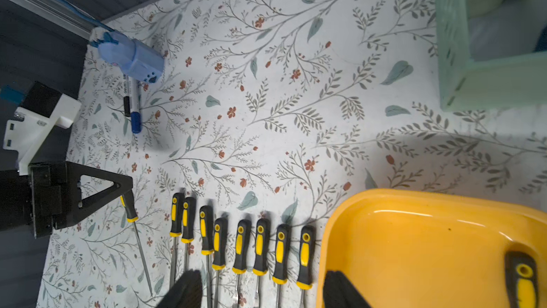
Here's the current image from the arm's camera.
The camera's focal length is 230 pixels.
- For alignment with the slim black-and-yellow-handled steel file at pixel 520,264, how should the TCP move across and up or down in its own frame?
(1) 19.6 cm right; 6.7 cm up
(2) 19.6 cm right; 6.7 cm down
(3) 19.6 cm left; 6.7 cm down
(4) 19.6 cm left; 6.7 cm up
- 2
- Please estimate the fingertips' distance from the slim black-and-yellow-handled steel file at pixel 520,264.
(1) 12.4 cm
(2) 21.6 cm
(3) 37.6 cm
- 2
